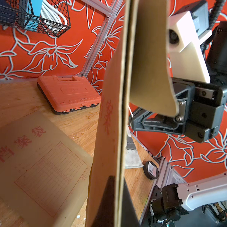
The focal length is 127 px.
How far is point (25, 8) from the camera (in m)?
0.315
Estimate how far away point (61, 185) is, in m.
0.389
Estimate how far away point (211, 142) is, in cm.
62.9
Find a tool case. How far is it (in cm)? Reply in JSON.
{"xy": [68, 92], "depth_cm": 59.9}
